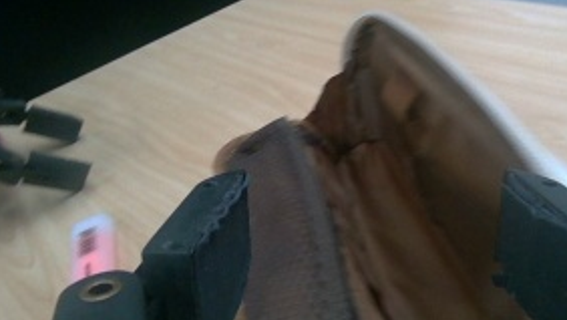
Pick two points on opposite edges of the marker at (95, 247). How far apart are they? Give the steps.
True size ≈ 2.4 cm
Edge pixels: (73, 247), (115, 247)
Size in pixels = 115 - 73 = 42 px
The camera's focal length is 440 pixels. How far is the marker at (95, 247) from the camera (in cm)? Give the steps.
Distance from the camera = focal length * true size / size in pixels = 440 * 2.4 / 42 = 25.1 cm
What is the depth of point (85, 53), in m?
0.671
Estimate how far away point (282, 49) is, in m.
0.468
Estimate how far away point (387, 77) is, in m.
0.219
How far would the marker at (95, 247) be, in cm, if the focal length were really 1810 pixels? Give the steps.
Distance from the camera = focal length * true size / size in pixels = 1810 * 2.4 / 42 = 103.4 cm
